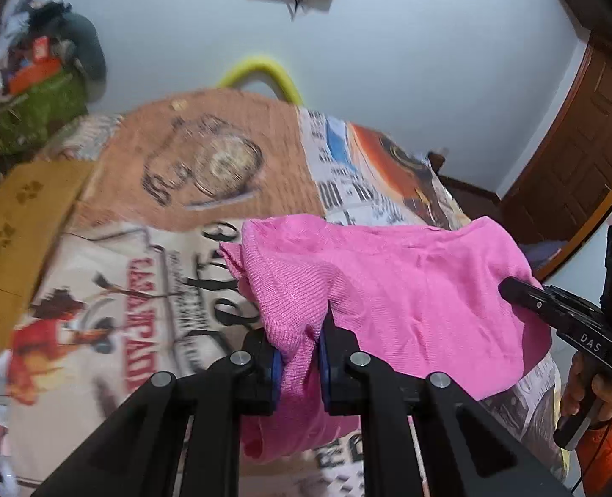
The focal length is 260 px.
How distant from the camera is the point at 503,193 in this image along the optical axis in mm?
1803

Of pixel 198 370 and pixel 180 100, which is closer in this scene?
pixel 198 370

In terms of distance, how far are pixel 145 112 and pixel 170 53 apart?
0.837 m

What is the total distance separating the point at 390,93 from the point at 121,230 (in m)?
1.406

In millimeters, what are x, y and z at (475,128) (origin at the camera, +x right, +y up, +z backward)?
(1166, 814, -1361)

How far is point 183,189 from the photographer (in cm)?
39.9

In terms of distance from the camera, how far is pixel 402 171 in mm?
552

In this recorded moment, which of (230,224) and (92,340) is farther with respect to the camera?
(230,224)

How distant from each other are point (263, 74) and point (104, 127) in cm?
81.6

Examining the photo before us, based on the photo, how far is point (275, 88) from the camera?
1.123 meters

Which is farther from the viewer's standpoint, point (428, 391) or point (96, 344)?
point (96, 344)

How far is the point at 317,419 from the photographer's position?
0.098m

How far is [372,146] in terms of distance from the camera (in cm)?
56.6

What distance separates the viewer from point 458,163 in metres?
1.601

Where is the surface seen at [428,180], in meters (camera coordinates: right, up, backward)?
(0.298, 0.165, -0.569)

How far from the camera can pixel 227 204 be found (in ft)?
1.301

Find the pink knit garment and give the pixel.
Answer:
(406, 292)

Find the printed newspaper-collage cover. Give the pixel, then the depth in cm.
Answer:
(139,309), 25.1 cm

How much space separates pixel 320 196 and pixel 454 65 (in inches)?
54.98
